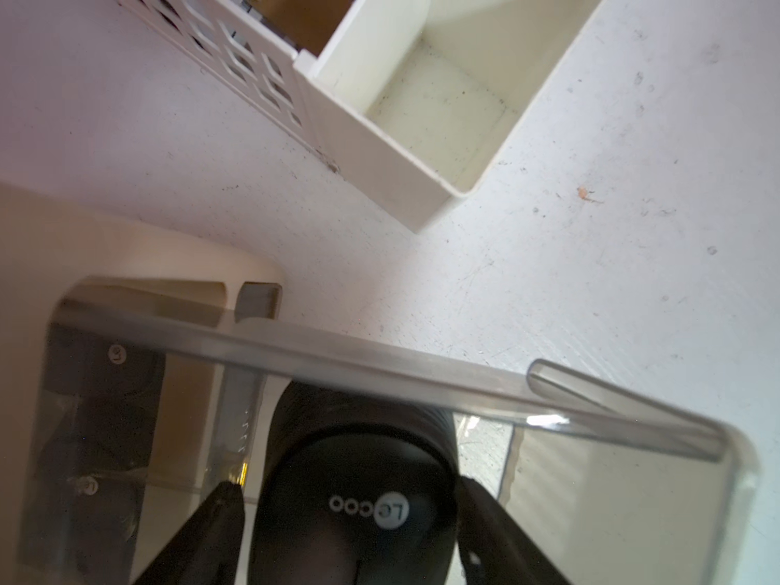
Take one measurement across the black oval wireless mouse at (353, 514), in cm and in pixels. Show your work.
True span ≈ 5.1 cm
Opposite edges: (260, 499), (457, 531)
Span in pixels = √((457 − 260)² + (531 − 499)²) = 200 px
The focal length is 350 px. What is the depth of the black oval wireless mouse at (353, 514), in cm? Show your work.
Depth = focal length × true span ÷ span in pixels = 350 × 5.1 ÷ 200 = 8.9 cm
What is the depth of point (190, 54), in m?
0.198
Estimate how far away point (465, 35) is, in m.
0.169
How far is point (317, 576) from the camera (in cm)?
8.6
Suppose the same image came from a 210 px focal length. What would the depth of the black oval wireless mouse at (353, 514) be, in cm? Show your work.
Depth = focal length × true span ÷ span in pixels = 210 × 5.1 ÷ 200 = 5.4 cm
